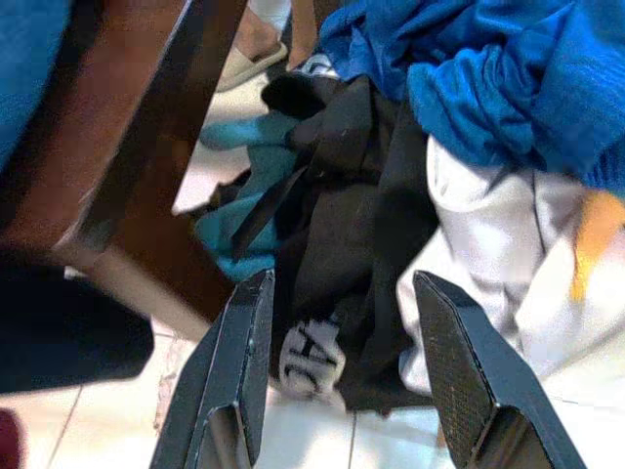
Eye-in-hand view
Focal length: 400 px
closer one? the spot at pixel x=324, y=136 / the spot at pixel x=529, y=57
the spot at pixel x=529, y=57
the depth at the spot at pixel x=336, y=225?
27.8 cm
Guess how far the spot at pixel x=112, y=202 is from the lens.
16.9 cm
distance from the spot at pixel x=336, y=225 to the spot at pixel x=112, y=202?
14.9 cm
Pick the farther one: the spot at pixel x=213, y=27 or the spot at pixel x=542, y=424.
the spot at pixel x=213, y=27
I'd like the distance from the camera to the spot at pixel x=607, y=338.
22.0 cm
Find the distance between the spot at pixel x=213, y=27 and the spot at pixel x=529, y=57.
17.8 cm
